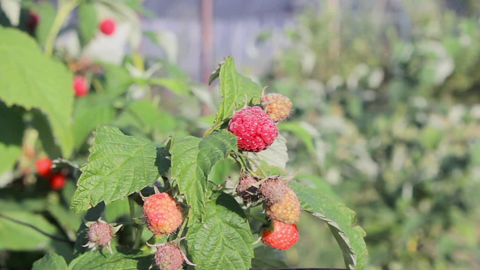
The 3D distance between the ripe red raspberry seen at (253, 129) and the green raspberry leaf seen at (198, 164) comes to 1 inch.
